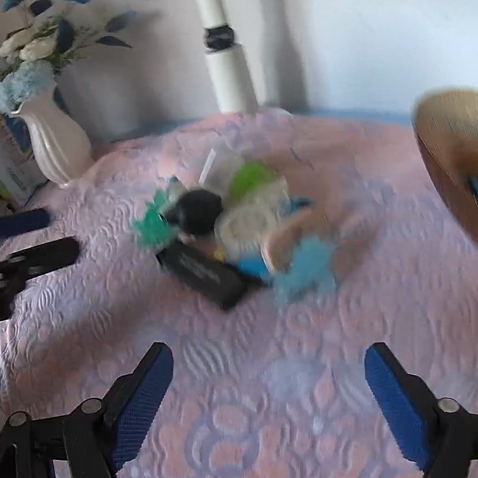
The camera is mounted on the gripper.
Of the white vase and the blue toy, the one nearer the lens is the blue toy.
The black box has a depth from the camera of 194 mm.
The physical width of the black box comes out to 24 mm.
